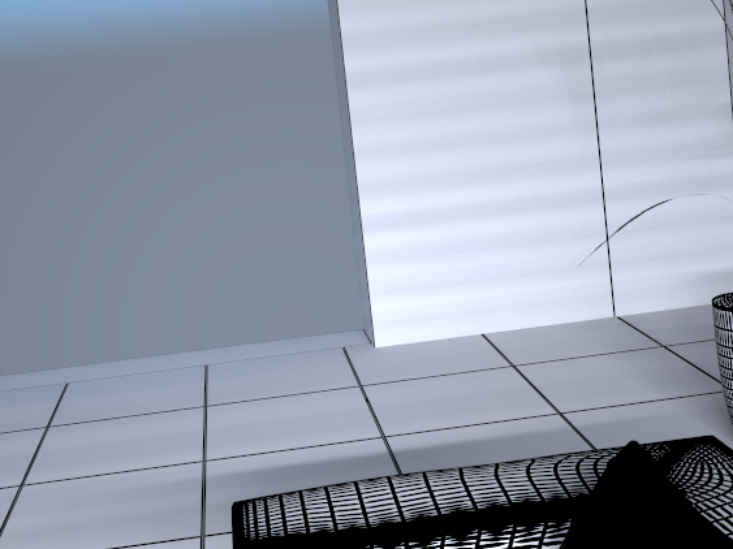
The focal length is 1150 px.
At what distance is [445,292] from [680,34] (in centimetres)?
151

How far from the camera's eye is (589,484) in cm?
198

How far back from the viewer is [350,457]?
12.4 feet

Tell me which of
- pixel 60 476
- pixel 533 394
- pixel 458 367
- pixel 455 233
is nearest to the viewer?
pixel 60 476

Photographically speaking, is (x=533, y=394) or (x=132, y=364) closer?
(x=533, y=394)

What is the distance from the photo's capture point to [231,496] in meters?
3.56

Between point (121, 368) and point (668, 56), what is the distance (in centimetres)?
276

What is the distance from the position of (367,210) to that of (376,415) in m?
1.09

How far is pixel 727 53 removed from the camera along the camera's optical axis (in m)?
5.02

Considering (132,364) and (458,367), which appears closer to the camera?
(458,367)

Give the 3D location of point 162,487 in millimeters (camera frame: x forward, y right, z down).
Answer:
(3682, -646, 667)

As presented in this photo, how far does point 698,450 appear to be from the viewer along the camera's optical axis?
6.84 feet

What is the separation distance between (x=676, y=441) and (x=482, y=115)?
296 cm

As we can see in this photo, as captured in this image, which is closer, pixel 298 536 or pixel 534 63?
pixel 298 536

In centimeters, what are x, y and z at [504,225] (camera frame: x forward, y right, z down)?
(503, 60, -21)

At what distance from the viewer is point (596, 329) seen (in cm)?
500

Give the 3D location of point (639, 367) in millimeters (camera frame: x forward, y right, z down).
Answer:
(4423, 1015, 339)

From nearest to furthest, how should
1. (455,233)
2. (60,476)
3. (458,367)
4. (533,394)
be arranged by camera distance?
(60,476) < (533,394) < (458,367) < (455,233)

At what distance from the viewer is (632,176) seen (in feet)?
16.6

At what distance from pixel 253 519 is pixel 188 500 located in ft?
5.42

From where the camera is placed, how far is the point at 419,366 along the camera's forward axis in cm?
472

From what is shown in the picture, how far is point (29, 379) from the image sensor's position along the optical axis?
5115 mm

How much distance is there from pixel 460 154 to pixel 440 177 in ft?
0.43
